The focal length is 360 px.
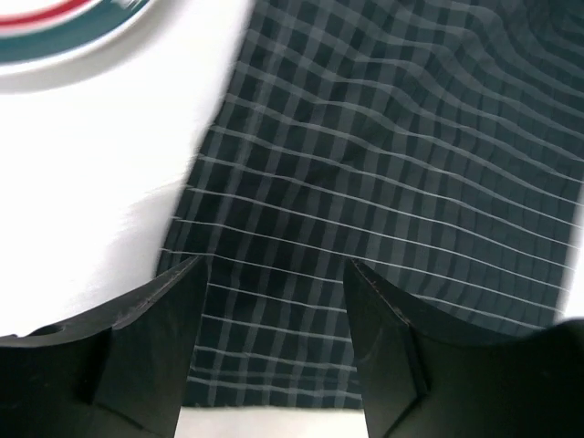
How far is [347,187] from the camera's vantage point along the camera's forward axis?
217 mm

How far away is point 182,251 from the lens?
0.607 feet

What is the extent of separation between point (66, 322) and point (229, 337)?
12.1cm

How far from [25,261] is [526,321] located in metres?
0.33

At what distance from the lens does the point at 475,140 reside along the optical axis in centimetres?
25.0

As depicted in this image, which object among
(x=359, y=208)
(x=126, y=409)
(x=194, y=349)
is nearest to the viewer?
(x=126, y=409)

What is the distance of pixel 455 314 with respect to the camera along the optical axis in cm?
25.1

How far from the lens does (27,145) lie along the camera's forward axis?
160mm

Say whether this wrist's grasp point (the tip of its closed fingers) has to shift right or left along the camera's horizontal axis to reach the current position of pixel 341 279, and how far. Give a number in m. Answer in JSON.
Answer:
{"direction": "right", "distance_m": 0.038}

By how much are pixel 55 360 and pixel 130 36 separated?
17.0 cm

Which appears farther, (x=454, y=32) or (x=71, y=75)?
(x=454, y=32)

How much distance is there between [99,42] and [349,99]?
0.439 feet

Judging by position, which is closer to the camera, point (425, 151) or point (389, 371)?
point (389, 371)

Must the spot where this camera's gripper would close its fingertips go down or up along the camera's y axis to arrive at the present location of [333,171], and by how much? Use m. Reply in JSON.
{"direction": "up", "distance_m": 0.049}

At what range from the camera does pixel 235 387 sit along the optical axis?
0.20 metres

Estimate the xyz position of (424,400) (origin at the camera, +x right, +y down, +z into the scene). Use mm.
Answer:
(25, 32, 64)

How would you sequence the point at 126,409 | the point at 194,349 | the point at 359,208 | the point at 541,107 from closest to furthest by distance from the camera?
the point at 126,409 → the point at 194,349 → the point at 359,208 → the point at 541,107

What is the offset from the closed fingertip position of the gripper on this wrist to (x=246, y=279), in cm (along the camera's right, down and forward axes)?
(-1.7, 1.3, 4.8)

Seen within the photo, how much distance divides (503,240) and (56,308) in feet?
0.95

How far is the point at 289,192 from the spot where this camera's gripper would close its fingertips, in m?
0.07

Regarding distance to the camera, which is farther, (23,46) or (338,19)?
(338,19)

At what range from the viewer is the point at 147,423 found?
0.09 metres

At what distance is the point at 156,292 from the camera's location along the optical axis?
0.335 feet

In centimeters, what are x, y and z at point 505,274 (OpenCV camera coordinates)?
(16.3, 3.7, 26.6)

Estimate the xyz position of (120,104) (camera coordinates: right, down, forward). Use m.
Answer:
(-0.082, -0.059, 0.173)

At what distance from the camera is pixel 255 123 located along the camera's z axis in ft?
0.64

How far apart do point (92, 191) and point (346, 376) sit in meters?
0.18
